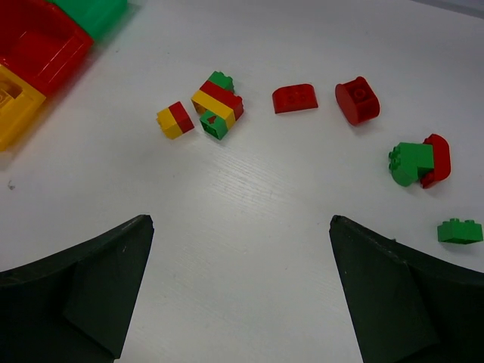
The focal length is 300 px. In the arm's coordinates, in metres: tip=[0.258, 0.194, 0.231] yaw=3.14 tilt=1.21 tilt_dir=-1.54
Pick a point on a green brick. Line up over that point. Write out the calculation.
Green brick: at (214, 124)
Going straight down, the gripper lands at: (261, 263)
Offset right in the image ~ -0.056 m
Offset up in the image ~ 0.178 m
Image right, in the arm's axes = (cos(yaw), sin(yaw)) = (cos(3.14), sin(3.14)) = (-1.000, 0.002)
Image up, in the arm's axes = (-sin(yaw), cos(yaw)) = (-0.002, -1.000)
Move = offset right * image right + offset up * image up = -0.056 * (-1.000, 0.002) + 0.178 * (-0.002, -1.000) = (0.056, -0.178) m
Target = tip + move = (0.258, 0.194) + (0.056, -0.178) = (0.314, 0.016) m
Distance to move = sqrt(0.056**2 + (-0.178)**2) = 0.187 m
Lined up already (within 0.02 m)? 0.187 >= 0.02, so no
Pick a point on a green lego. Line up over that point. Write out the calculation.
Green lego: at (411, 159)
Going straight down, the gripper lands at: (261, 263)
Offset right in the image ~ 0.186 m
Offset up in the image ~ 0.115 m
Image right, in the arm's axes = (cos(yaw), sin(yaw)) = (cos(3.14), sin(3.14)) = (-1.000, 0.002)
Image up, in the arm's axes = (-sin(yaw), cos(yaw)) = (-0.002, -1.000)
Move = offset right * image right + offset up * image up = 0.186 * (-1.000, 0.002) + 0.115 * (-0.002, -1.000) = (-0.186, -0.115) m
Target = tip + move = (0.258, 0.194) + (-0.186, -0.115) = (0.072, 0.079) m
Distance to move = sqrt((-0.186)**2 + (-0.115)**2) = 0.219 m
Lined up already (within 0.02 m)? 0.219 >= 0.02, so no
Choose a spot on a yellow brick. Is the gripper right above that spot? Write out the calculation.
Yellow brick: at (204, 102)
Going straight down, the gripper lands at: (261, 263)
Offset right in the image ~ -0.070 m
Offset up in the image ~ 0.214 m
Image right, in the arm's axes = (cos(yaw), sin(yaw)) = (cos(3.14), sin(3.14)) = (-1.000, 0.002)
Image up, in the arm's axes = (-sin(yaw), cos(yaw)) = (-0.002, -1.000)
Move = offset right * image right + offset up * image up = -0.070 * (-1.000, 0.002) + 0.214 * (-0.002, -1.000) = (0.070, -0.214) m
Target = tip + move = (0.258, 0.194) + (0.070, -0.214) = (0.328, -0.020) m
Distance to move = sqrt(0.070**2 + (-0.214)**2) = 0.225 m
Lined up (within 0.02 m)? 0.225 >= 0.02, so no
